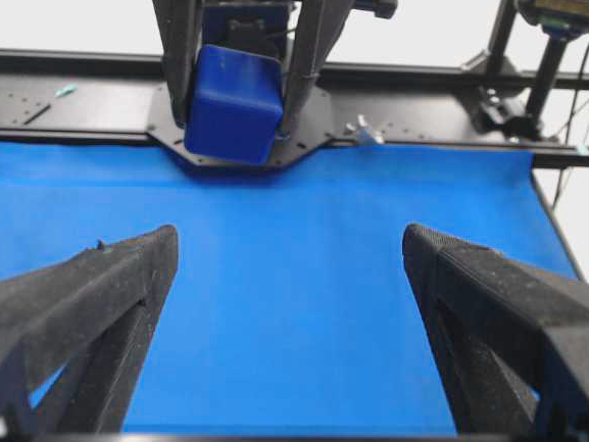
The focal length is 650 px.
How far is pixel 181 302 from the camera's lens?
1.762 ft

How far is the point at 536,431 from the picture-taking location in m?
0.096

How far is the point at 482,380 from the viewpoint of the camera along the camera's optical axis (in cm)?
13.0

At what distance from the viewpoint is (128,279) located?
13.0 cm

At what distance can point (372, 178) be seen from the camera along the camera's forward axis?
26.13 inches

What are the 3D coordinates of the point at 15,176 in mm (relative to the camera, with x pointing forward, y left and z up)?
(628, 272, 44)

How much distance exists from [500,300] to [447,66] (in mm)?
750

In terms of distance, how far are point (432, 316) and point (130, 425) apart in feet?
1.195

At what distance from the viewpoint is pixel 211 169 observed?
0.636 metres

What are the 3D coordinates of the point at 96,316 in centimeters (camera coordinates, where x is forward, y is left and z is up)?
(11.5, 3.5, -1.7)

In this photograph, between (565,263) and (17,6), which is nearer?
(565,263)

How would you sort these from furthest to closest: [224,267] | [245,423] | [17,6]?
[17,6], [224,267], [245,423]

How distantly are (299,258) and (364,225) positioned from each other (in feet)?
0.256

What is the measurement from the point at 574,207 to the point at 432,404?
287 mm

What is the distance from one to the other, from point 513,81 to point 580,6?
0.382 meters

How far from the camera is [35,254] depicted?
0.561 meters

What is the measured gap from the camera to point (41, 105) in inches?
28.15

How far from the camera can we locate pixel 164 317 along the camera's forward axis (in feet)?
1.725

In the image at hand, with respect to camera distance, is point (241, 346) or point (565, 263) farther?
point (565, 263)

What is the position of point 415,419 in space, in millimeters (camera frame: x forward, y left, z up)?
(477, -89, -145)

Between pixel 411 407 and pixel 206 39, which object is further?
pixel 206 39

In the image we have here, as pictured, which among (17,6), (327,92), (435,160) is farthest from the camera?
(17,6)

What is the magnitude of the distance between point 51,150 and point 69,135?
0.078 feet
